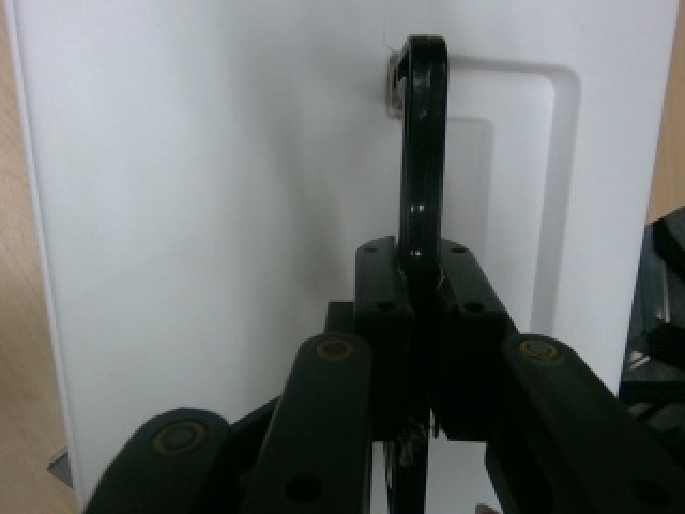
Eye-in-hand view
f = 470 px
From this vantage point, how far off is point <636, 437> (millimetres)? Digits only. 54
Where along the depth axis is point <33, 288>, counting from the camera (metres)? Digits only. 0.217
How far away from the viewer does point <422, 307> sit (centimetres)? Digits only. 9.2
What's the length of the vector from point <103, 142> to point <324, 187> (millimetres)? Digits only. 84
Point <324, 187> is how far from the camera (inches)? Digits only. 7.6
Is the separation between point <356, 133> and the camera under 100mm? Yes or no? no
